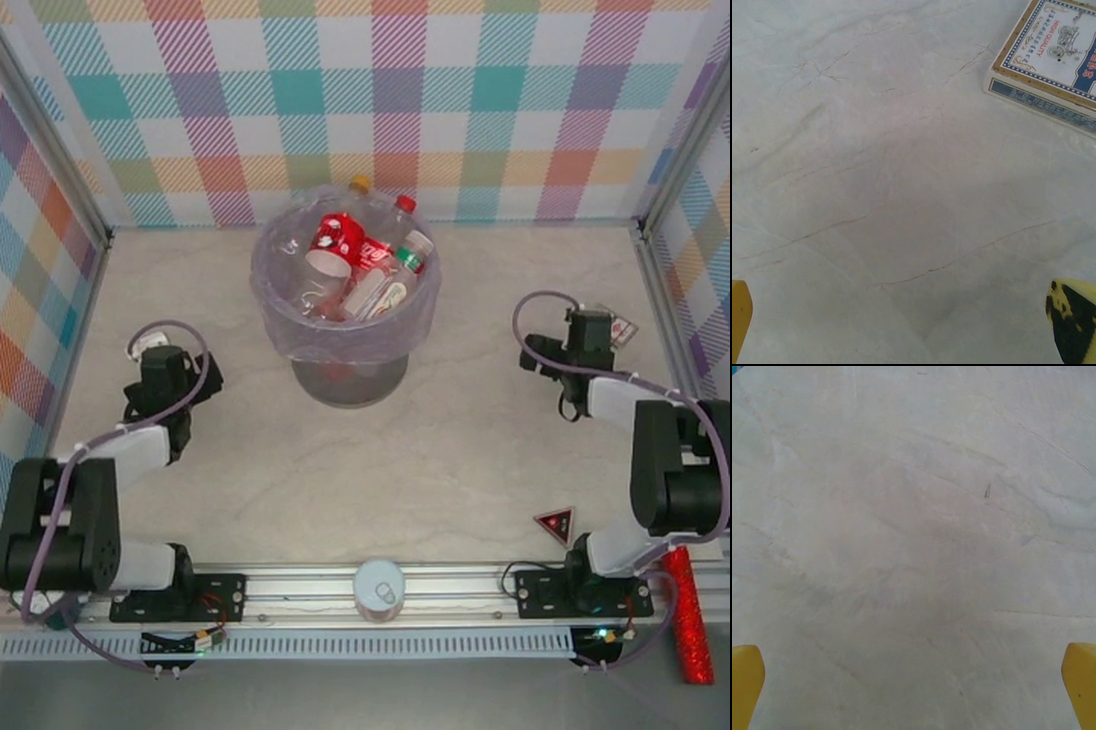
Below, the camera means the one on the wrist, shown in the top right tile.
Input: Sideways, where's the small blue-and-white printed box near (1075, 53) compared to the fingertips? Round it.
Output: 9 centimetres to the right
Input: image from the wrist: is it up or down to get on the small blue-and-white printed box near (1075, 53)
Output: Up
Input: With 6.8 centimetres more along my pointing direction, would I still be short of the small blue-and-white printed box near (1075, 53)? Reply YES or NO.
Output: YES
